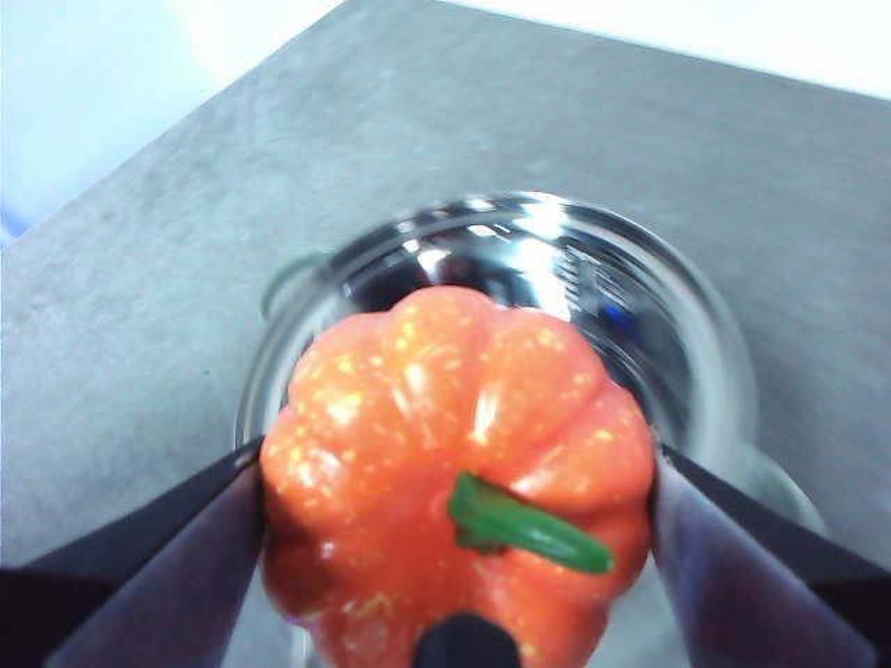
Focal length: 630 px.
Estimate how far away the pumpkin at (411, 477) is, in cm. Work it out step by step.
Real span: about 6.3 cm
Endpoints: (263, 477), (652, 477)
Span in pixels = 652 - 263 = 389 px
Depth = focal length * real span / span in pixels = 630 * 6.3 / 389 = 10.2 cm
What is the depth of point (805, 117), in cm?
53.4
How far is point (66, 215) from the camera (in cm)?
67.5
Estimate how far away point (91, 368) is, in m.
0.54
